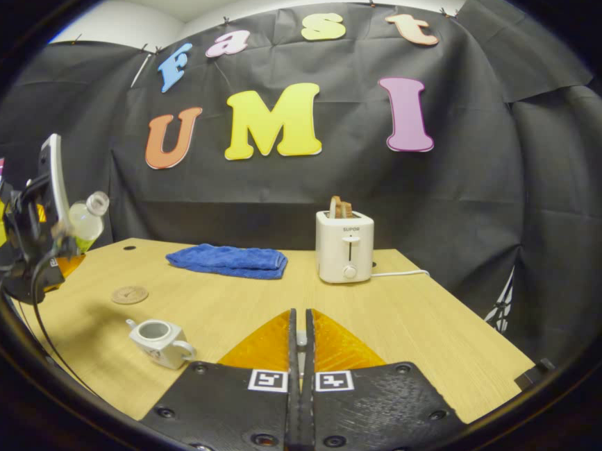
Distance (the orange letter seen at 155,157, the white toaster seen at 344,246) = 92.5 centimeters
